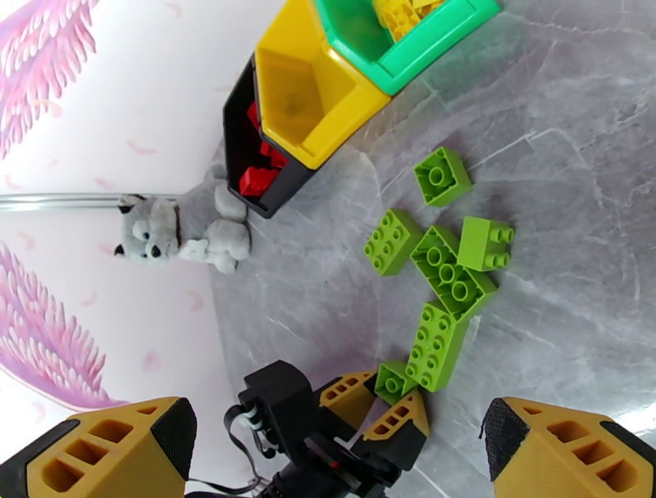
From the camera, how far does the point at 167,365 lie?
2.259 feet

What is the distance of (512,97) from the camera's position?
0.199 m

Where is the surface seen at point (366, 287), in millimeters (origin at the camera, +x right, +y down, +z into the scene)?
(27, 35, 328)

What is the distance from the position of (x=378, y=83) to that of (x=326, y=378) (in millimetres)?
314

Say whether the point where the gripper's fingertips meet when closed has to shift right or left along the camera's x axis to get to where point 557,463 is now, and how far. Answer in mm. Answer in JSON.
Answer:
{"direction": "right", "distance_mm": 48}

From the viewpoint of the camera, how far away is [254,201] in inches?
16.71

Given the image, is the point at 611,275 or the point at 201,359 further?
the point at 201,359

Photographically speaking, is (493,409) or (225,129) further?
(225,129)

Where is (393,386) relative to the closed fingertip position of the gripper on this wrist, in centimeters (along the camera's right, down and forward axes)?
(4.4, 6.5, 18.4)

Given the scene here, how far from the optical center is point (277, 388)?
0.658ft

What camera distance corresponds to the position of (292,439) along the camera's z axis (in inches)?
7.91

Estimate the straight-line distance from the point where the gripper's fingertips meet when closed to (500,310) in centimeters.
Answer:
16.6

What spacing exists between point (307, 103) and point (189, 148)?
0.446 m

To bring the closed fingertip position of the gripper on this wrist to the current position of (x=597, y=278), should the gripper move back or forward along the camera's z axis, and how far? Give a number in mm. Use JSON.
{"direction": "forward", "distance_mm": 69}

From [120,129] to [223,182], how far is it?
0.279 metres

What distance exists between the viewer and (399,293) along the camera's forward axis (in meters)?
0.293

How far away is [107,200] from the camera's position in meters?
0.721

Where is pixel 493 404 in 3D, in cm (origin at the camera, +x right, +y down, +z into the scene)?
(4.7, 4.7, 9.0)

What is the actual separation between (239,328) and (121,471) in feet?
1.914

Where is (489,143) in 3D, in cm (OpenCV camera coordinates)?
(10.7, -7.5, 21.9)

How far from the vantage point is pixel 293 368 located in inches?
8.52

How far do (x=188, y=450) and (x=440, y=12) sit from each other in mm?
278

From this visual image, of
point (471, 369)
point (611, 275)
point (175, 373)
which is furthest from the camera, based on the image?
point (175, 373)

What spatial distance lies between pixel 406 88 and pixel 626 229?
0.217 meters

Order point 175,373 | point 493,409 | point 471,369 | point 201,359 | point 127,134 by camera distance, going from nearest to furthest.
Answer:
point 493,409
point 471,369
point 127,134
point 175,373
point 201,359

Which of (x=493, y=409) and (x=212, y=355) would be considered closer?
(x=493, y=409)

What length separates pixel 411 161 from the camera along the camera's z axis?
0.280 metres
